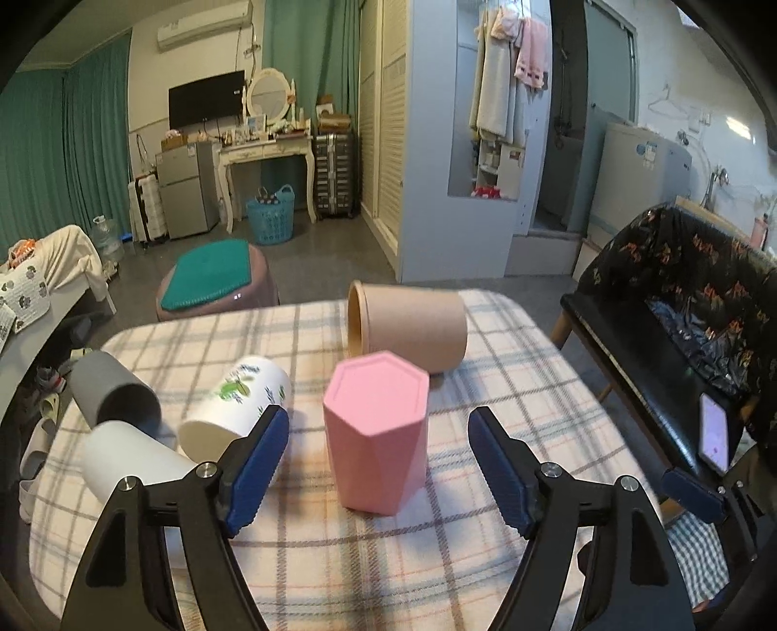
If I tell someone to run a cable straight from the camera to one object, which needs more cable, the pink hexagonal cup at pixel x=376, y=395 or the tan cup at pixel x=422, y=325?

the tan cup

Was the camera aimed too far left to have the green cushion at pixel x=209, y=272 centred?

no

